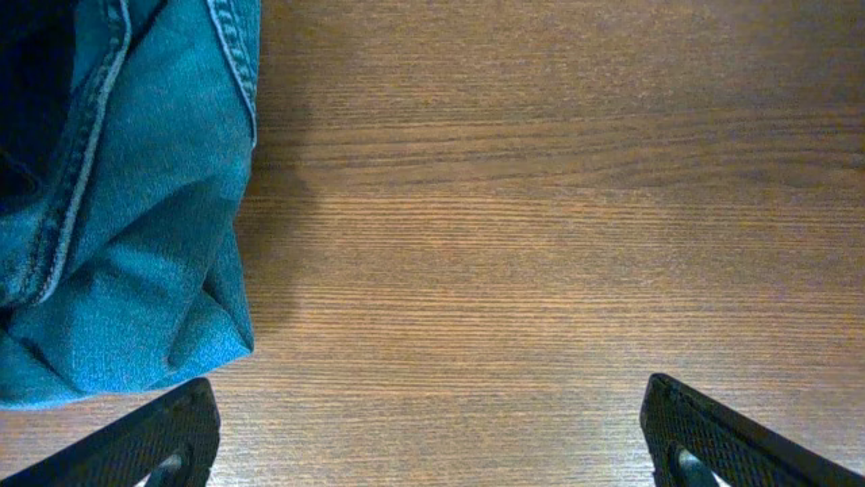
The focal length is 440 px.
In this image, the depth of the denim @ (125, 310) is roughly six inches.
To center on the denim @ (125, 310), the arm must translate left.
